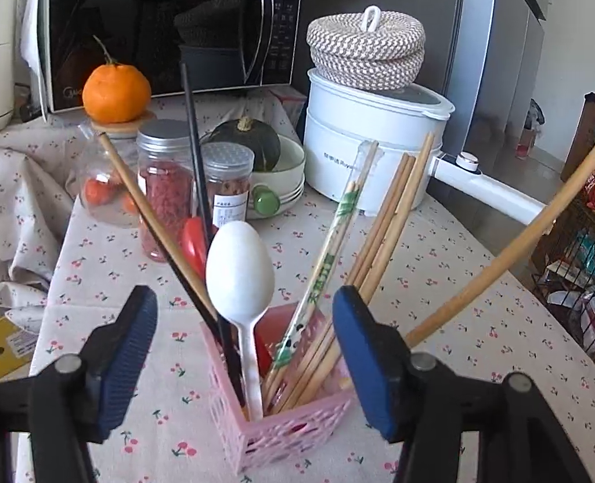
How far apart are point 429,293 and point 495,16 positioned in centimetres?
51.5

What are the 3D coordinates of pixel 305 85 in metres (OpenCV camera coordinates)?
(0.027, -0.373, 0.804)

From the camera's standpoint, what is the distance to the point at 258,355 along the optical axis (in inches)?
8.36

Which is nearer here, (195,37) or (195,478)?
(195,478)

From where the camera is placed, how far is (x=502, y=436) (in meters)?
0.062

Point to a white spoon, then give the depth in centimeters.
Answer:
(240, 280), 17.5 centimeters

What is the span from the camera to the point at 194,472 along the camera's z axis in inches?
8.11

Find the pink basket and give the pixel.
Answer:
(288, 425)

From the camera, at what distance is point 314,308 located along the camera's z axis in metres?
0.211

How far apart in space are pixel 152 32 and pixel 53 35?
151 millimetres

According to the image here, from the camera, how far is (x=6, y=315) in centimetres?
43.0

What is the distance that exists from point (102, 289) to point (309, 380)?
23.6 centimetres

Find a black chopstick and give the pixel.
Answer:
(201,188)

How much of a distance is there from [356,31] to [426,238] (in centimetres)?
30.7

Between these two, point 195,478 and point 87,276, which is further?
point 87,276

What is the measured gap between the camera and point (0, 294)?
41.6cm

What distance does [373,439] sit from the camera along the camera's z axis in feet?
0.828

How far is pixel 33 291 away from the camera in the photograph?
0.453 metres

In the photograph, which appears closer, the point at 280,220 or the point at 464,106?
the point at 280,220

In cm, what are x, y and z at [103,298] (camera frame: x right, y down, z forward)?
(-18.8, 6.1, 31.1)
